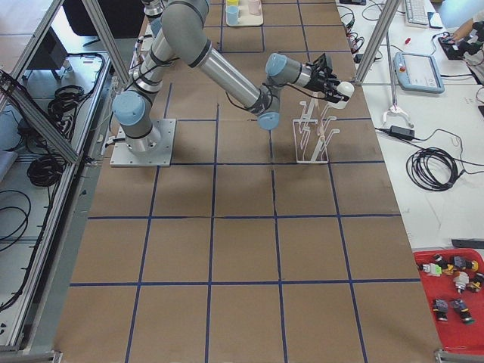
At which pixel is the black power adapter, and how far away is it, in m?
(401, 131), 1.329 m
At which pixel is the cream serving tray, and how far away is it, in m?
(246, 18), 1.685 m
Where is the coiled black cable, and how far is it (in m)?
(417, 169), 1.239 m
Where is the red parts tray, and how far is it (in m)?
(453, 278), 1.001 m
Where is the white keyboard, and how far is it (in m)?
(417, 15), 1.766 m
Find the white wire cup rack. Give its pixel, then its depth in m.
(311, 147), 1.207 m
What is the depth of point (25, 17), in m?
1.658
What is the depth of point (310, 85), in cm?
100.1
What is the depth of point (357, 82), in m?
1.392
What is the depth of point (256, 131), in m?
1.265
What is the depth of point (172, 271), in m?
0.966
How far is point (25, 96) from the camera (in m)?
1.518
